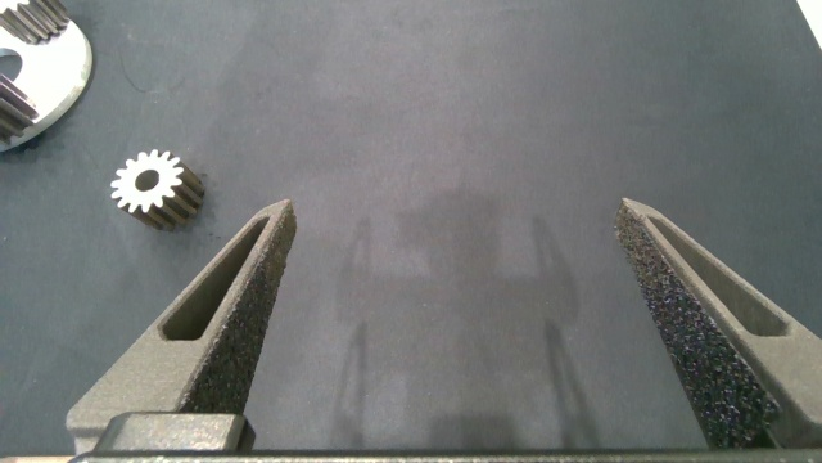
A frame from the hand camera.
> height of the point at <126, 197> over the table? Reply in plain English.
It's 24 millimetres up.
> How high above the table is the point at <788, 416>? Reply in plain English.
It's 151 millimetres up.
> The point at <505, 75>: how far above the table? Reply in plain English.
Its height is 0 millimetres.
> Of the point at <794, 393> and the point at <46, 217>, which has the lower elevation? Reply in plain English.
The point at <46, 217> is lower.
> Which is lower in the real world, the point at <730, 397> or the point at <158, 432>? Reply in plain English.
It's the point at <730, 397>.
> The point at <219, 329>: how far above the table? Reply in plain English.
It's 148 millimetres up.
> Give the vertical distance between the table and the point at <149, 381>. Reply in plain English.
It's 155 millimetres up.
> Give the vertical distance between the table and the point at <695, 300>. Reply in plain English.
It's 136 millimetres up.
